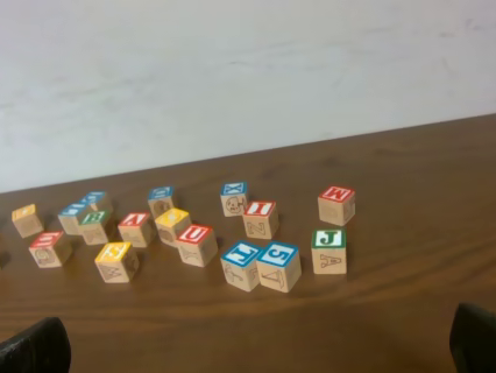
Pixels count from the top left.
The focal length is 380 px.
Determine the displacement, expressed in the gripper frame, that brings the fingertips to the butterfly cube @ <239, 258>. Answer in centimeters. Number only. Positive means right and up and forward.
(-1.1, -11.3, 22.2)

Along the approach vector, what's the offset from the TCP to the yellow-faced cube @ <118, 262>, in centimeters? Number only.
24.5

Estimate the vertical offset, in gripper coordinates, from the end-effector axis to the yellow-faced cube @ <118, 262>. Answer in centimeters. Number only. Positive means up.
-13.4

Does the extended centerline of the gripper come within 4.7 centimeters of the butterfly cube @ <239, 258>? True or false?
False

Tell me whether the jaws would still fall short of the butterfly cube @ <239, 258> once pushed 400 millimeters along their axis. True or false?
False

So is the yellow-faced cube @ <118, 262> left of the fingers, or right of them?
left

